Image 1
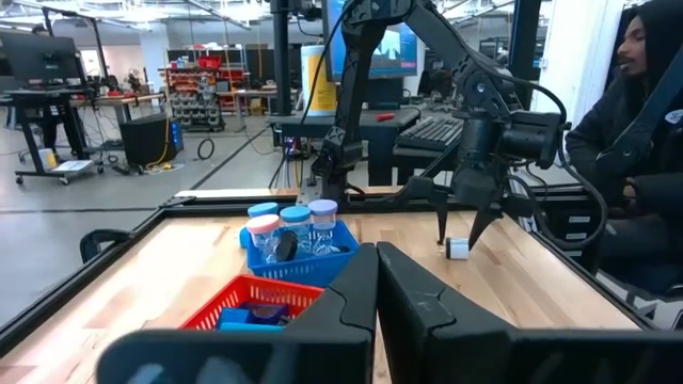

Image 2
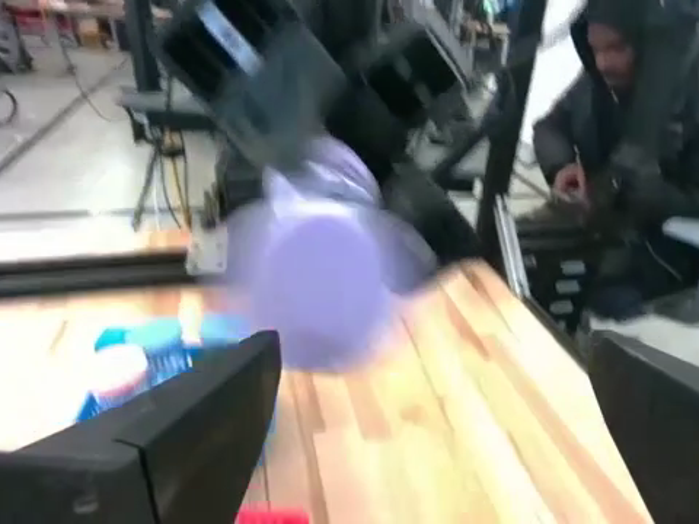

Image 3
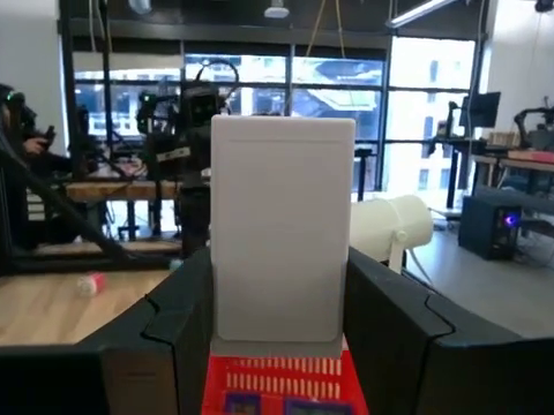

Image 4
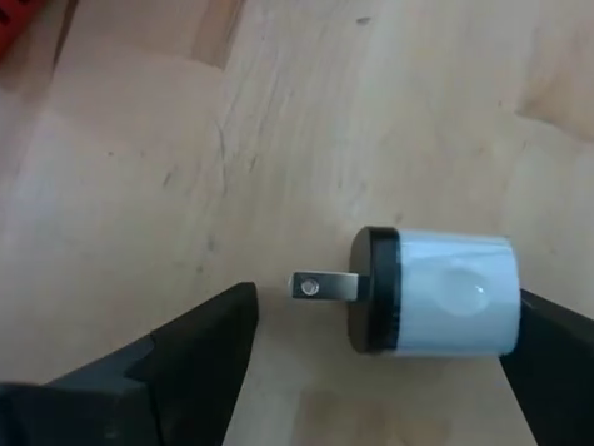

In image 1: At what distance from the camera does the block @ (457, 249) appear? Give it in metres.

Roughly 0.555 meters from the viewpoint.

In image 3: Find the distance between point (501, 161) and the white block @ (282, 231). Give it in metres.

Roughly 3.793 meters in a straight line.

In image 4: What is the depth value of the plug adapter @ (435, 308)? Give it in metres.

Approximately 0.086 meters.

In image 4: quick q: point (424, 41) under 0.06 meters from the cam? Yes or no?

no

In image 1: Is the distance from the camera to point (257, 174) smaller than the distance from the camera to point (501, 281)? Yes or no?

no

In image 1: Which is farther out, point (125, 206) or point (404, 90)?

Point (125, 206), by depth.

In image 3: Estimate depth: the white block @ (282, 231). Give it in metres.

It's 0.096 meters away.

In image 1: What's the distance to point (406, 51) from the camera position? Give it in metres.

About 1.393 meters from the camera.

